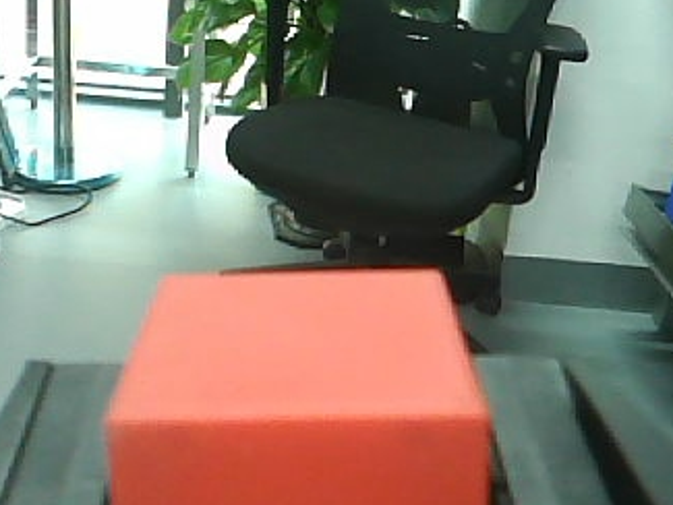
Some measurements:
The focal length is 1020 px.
### Estimate the camera's range to the magnetic block near 301,495.
a) 0.038 m
b) 0.082 m
b)

### Which of point 446,313 and point 667,15 is the camera farther from?
a) point 446,313
b) point 667,15
b)

### What's the distance from my viewpoint to point 572,470?
a) 0.159 m
b) 0.088 m
c) 0.049 m
b)

